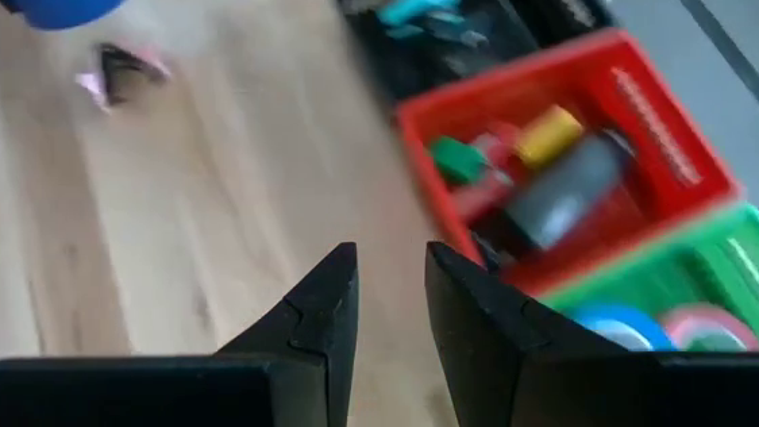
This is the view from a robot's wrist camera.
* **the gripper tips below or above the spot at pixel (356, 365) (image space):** above
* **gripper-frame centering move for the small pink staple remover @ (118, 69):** 16.5 cm left, 2.6 cm up
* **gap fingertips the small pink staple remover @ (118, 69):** 25.7 cm
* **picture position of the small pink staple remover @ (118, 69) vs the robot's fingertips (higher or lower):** higher
